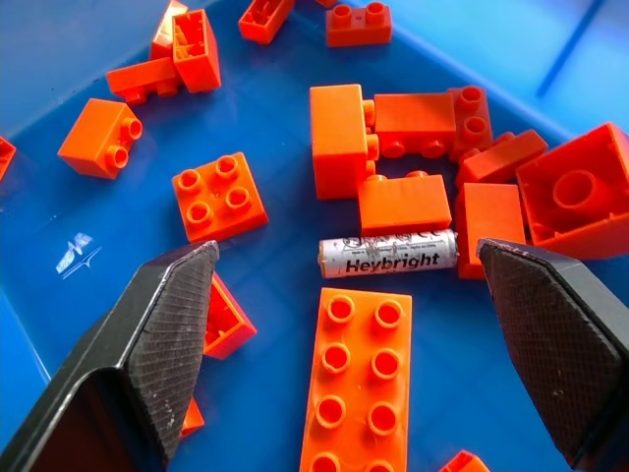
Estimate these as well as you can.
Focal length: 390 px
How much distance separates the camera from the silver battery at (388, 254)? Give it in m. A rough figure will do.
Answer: It's about 0.14 meters away.
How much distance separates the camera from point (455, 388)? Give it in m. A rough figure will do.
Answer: It's about 0.13 meters away.
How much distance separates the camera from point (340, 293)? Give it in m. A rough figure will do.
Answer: It's about 0.13 meters away.
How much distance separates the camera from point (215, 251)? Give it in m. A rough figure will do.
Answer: It's about 0.10 meters away.
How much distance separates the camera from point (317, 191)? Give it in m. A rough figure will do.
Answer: It's about 0.16 meters away.
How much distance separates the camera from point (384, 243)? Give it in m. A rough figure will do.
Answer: It's about 0.14 meters away.
